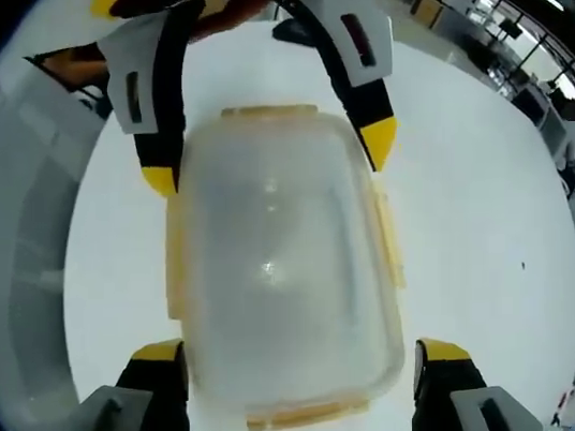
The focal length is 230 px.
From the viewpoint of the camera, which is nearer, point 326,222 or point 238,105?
point 326,222

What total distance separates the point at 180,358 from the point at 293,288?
8.2 cm

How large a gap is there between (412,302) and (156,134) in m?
0.23

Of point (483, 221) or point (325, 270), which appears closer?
point (325, 270)

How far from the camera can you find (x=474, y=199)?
0.715ft

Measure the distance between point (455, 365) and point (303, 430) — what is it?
0.14 meters

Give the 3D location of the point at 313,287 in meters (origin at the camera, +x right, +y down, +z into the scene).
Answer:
(0.017, 0.046, 0.140)

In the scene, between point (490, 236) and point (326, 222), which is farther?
point (490, 236)

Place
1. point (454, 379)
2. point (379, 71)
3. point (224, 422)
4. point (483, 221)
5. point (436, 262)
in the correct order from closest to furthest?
point (454, 379)
point (379, 71)
point (224, 422)
point (436, 262)
point (483, 221)

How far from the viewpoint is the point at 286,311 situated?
0.13m

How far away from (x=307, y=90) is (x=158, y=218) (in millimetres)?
218

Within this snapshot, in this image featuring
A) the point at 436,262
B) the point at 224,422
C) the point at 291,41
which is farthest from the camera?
the point at 291,41

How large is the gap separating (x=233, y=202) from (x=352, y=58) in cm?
11.4

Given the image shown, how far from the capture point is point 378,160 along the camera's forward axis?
0.13 meters

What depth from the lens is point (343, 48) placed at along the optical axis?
0.247ft

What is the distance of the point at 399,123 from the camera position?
245 mm

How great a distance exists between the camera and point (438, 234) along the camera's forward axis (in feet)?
0.64

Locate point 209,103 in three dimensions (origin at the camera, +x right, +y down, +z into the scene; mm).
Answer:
(-91, -132, 231)

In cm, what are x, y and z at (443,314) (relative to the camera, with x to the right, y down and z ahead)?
(15.0, 9.3, 16.5)

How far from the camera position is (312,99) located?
9.57 inches

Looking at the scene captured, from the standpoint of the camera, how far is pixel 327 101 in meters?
0.24

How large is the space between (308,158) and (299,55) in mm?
239

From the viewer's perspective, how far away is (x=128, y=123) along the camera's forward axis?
0.309ft
